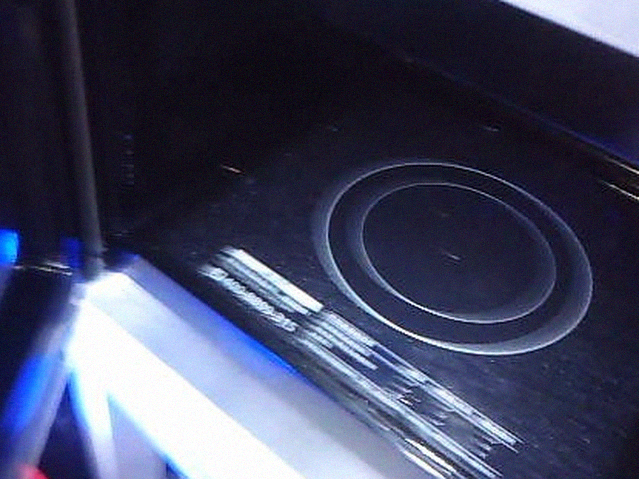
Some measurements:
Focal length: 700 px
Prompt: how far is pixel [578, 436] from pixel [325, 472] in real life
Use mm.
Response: Estimated: 124 mm.

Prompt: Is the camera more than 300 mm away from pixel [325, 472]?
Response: Yes

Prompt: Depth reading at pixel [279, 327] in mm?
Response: Roughly 371 mm from the viewpoint.

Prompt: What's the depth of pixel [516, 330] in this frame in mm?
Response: About 389 mm from the camera.

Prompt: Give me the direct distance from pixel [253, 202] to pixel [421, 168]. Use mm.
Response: They're about 120 mm apart.

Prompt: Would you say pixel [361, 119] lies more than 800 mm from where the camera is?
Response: No

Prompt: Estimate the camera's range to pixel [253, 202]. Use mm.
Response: It's roughly 434 mm from the lens.

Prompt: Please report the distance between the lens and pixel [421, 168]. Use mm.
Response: 478 mm, roughly.

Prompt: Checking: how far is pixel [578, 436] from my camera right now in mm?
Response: Pixel [578, 436] sits about 347 mm away.

